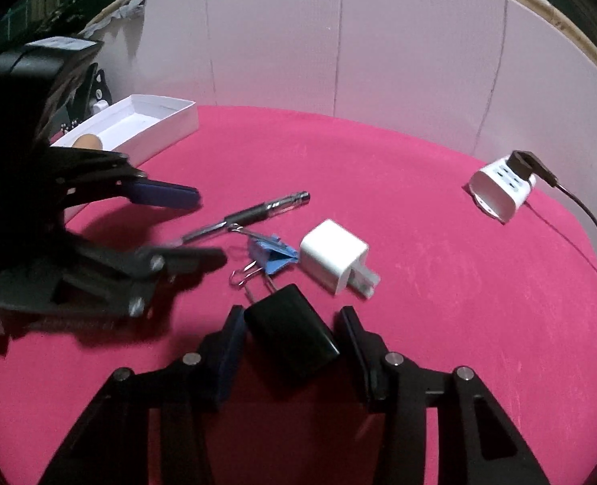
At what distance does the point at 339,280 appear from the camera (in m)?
0.120

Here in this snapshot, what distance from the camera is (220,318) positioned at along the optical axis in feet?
0.409

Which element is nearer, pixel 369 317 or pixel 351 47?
pixel 369 317

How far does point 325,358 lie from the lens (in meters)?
0.095

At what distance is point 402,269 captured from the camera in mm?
145

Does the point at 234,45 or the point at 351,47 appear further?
the point at 234,45

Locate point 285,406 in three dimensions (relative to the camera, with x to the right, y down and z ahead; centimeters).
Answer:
(-0.6, 7.6, 9.6)

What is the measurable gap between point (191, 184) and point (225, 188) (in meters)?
0.035

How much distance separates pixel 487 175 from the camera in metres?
0.173

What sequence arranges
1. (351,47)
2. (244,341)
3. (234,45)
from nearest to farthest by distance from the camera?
(244,341) < (351,47) < (234,45)

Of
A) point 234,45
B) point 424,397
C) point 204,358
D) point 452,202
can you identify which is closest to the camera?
point 424,397

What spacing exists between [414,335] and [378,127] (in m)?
0.261

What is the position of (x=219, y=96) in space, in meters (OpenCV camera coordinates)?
(-0.123, -0.233, 0.328)

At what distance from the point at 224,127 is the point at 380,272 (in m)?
0.256

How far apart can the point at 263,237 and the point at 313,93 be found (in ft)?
0.803

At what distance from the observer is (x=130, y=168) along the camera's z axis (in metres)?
0.140

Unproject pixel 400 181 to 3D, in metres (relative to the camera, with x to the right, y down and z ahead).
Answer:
(0.092, -0.055, 0.205)

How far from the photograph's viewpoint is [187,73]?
0.307 metres

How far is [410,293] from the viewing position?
134mm

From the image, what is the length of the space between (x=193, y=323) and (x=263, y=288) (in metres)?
0.045

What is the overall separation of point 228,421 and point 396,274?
0.409 ft

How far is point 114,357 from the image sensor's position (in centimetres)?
10.3
